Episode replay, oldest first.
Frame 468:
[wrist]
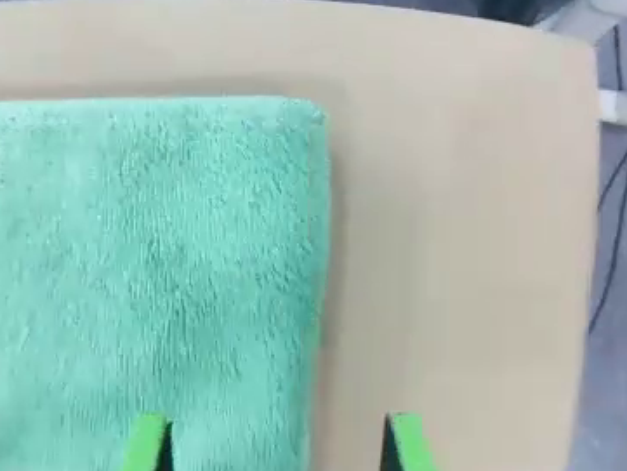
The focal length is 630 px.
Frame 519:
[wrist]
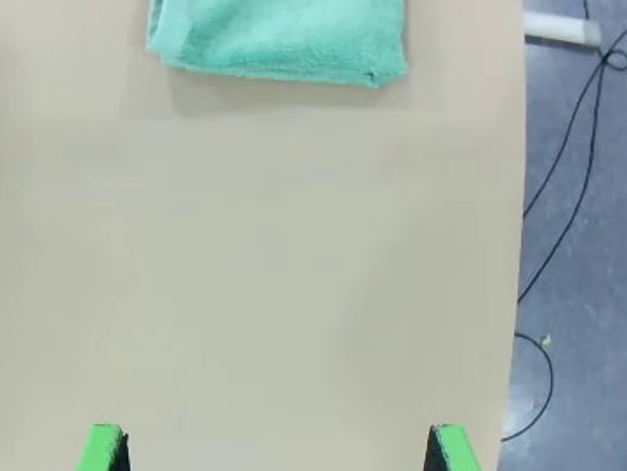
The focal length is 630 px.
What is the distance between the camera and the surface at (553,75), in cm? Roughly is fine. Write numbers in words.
one hundred thirty-four centimetres
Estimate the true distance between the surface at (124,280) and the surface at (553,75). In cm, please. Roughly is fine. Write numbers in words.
one hundred twenty-one centimetres
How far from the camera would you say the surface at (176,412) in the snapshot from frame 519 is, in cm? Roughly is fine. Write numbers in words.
forty-two centimetres
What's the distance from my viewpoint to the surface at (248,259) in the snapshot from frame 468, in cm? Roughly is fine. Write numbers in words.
eighteen centimetres
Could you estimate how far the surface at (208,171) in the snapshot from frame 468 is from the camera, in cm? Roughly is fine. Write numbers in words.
eighteen centimetres
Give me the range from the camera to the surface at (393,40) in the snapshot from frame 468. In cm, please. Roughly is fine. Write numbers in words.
twenty-one centimetres
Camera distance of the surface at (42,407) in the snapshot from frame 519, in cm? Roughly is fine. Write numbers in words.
forty-two centimetres
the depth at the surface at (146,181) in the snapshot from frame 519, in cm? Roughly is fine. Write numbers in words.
forty-three centimetres
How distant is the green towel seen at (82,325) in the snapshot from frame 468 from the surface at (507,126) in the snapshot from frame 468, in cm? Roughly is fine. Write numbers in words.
fifteen centimetres
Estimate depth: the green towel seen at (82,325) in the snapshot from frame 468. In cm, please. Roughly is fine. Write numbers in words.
eighteen centimetres
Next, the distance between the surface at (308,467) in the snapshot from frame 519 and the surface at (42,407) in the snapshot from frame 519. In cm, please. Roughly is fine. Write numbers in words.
twenty centimetres
